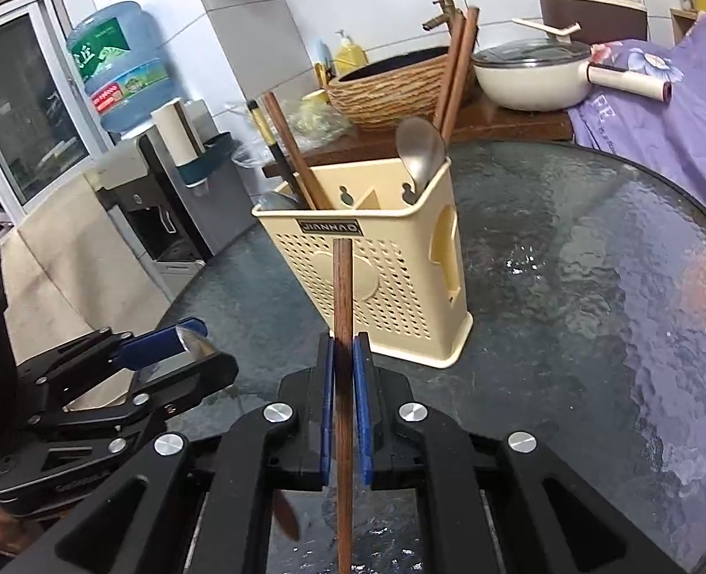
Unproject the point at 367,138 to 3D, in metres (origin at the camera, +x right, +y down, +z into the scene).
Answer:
(0.036, -0.357, 0.806)

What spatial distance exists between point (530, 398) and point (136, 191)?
106.0 centimetres

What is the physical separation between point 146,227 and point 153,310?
1.041 ft

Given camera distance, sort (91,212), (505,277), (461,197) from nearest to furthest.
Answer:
(505,277) → (461,197) → (91,212)

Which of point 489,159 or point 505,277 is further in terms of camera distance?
point 489,159

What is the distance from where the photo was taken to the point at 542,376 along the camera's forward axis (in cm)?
24.7

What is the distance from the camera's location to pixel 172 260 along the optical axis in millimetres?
1065

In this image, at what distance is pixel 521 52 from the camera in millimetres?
573

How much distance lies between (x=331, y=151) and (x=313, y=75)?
52.8 cm

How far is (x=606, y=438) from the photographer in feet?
0.614

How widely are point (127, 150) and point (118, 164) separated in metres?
0.092

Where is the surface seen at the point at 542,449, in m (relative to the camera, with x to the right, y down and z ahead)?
(0.043, 0.038, 0.066)

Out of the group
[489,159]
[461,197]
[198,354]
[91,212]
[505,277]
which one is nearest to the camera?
[198,354]

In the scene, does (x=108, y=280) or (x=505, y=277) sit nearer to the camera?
(x=505, y=277)

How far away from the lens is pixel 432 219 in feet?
0.679

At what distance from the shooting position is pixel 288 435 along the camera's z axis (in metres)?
0.078

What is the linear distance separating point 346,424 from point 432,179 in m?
0.160

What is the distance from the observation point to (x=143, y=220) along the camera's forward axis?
100.7cm

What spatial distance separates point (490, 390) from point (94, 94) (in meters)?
1.132

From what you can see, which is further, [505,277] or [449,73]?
[505,277]

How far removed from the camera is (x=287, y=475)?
6.9cm

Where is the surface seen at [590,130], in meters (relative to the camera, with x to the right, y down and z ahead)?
(0.471, -0.290, 0.532)

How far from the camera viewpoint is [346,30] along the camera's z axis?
0.972m
